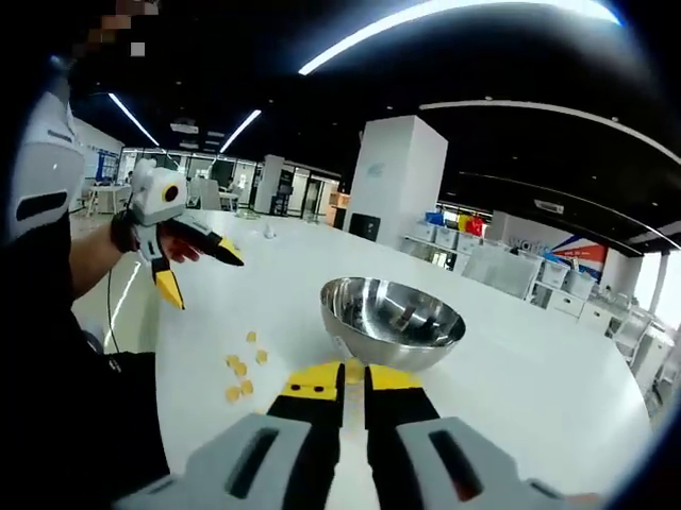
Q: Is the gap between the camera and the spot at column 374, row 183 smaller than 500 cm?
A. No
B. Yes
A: B
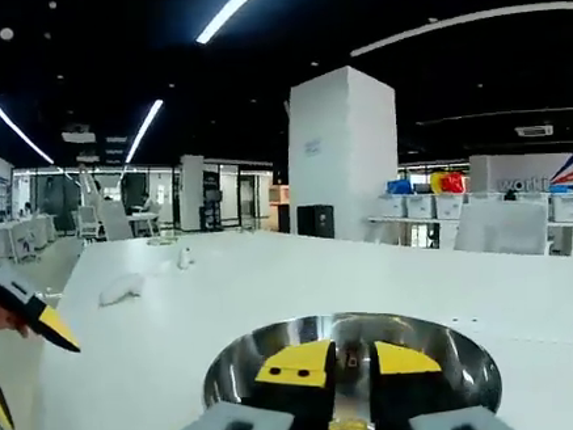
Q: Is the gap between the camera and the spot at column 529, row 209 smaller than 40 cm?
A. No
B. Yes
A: A
